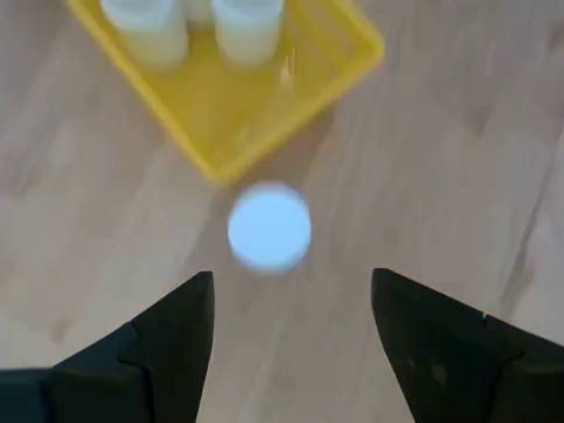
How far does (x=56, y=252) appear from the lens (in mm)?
224

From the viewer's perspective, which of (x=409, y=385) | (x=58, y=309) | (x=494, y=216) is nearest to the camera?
(x=409, y=385)

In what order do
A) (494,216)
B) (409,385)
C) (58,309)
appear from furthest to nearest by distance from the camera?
(494,216)
(58,309)
(409,385)

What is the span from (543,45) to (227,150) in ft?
0.760

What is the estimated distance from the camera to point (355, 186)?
0.245m

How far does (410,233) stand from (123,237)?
0.586 ft

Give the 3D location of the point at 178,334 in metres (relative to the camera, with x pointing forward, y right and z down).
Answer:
(0.070, -0.020, 0.023)

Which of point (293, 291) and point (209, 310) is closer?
point (209, 310)

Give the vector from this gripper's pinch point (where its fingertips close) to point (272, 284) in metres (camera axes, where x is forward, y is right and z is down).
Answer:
(0.123, -0.009, 0.025)

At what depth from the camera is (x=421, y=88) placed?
26.0cm

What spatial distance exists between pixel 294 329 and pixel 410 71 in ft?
0.606

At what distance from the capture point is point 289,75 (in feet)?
0.816

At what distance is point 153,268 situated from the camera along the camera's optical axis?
229 mm

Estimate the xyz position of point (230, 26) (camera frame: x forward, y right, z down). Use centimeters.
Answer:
(20.4, -2.8, -10.0)

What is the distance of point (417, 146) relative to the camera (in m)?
0.254

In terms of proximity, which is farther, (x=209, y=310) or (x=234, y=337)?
(x=234, y=337)

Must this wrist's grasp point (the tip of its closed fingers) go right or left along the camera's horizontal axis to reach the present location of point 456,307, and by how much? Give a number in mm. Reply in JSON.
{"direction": "right", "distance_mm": 33}

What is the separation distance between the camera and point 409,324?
0.279 ft

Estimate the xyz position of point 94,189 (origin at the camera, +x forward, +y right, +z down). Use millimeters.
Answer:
(231, -118, -14)

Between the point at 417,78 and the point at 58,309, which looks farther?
the point at 417,78

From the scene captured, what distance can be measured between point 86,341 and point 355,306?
0.538ft

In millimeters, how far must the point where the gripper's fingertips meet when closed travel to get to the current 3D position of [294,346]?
133

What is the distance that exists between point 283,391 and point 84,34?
263 millimetres

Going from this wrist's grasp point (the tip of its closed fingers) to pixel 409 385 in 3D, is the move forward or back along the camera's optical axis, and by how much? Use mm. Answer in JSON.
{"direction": "back", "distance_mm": 23}

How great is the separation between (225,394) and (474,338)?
0.622ft

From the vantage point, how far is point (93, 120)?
0.237m

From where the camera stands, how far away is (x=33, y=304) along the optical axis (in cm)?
21.8
